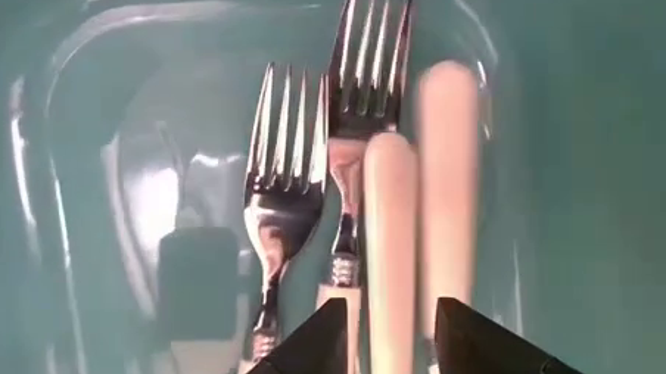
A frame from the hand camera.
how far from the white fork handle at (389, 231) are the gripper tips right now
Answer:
34 millimeters.
